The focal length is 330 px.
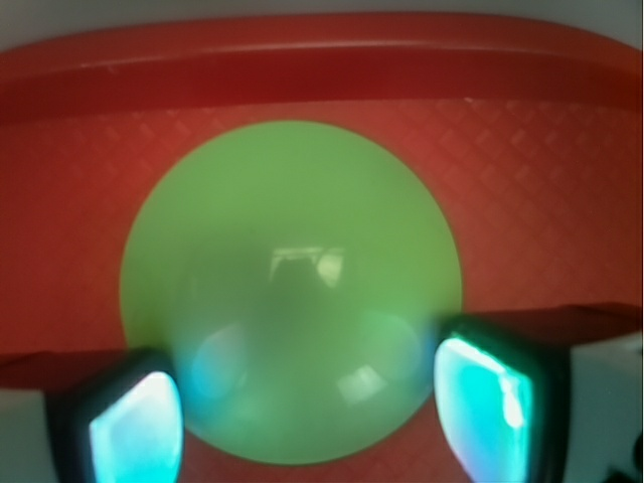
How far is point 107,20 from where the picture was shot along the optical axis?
89 mm

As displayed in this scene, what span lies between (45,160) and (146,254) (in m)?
0.052

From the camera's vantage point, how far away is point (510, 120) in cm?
10.3

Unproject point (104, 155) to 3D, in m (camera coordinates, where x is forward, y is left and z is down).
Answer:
(0.102, 0.064, -0.029)

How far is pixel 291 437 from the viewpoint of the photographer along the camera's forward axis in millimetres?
87

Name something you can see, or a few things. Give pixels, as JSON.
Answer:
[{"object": "pale sage-green button", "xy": [293, 293]}]

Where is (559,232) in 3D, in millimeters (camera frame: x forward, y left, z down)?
(101, -81, -4)

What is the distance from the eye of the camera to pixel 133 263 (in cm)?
9.0

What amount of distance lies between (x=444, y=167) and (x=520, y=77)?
37mm

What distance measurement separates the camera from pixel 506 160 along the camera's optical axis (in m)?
0.102

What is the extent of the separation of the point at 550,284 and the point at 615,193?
40 millimetres

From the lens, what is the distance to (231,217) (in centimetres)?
9.0

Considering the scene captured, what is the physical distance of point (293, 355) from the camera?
8.7 cm

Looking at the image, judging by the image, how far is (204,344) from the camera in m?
0.087

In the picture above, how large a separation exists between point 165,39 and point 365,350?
104 millimetres
